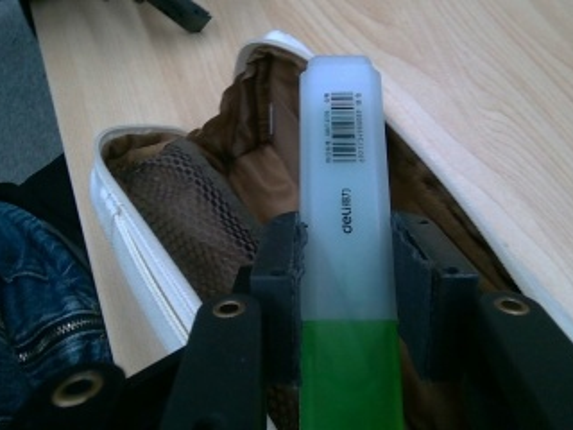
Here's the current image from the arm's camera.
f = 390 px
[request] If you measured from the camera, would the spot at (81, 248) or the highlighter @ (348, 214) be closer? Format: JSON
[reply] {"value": "highlighter @ (348, 214)"}
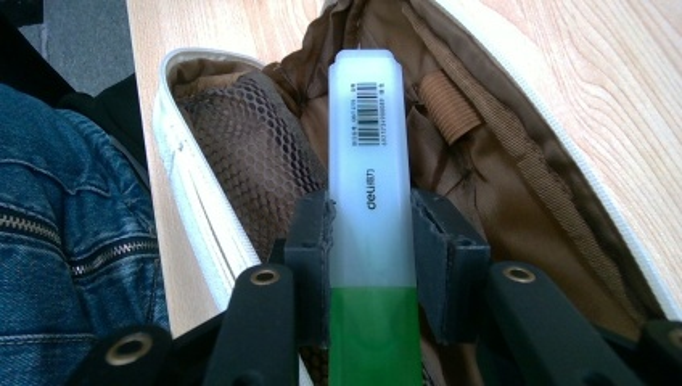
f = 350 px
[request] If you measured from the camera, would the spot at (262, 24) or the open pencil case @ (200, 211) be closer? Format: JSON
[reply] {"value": "open pencil case @ (200, 211)"}
